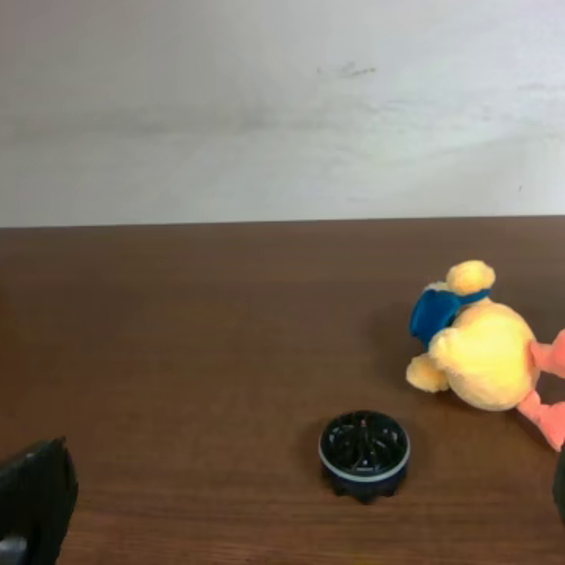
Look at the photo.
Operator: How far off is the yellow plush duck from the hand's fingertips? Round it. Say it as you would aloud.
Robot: twenty-three centimetres
